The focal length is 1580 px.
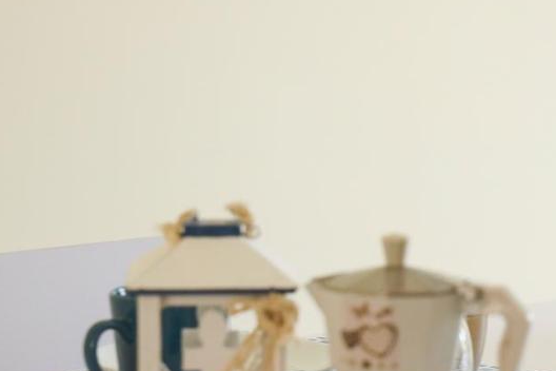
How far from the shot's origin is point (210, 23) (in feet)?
9.44

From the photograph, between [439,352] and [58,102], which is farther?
[58,102]

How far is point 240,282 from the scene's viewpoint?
1.06 meters

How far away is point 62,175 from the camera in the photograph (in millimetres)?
2723

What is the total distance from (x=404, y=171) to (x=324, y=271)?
28cm

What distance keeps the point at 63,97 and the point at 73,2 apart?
0.16 m

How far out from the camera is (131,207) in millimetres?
2807

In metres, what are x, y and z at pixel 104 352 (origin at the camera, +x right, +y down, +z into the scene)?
(-0.15, 0.15, 1.40)

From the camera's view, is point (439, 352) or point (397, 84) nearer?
point (439, 352)

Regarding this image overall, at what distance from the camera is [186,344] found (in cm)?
107

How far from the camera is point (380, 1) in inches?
122

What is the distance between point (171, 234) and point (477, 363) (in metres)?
0.42

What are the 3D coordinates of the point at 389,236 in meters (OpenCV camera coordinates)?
(0.07, 0.03, 0.97)

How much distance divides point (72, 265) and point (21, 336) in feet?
0.35

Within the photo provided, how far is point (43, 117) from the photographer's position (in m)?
2.70

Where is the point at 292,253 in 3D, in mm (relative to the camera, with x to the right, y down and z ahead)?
(27, 128, 2996)

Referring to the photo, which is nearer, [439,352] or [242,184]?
[439,352]

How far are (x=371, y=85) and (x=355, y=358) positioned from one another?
2.16m

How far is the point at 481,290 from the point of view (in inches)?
37.2

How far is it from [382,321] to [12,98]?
1.79 m

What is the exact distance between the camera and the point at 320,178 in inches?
120
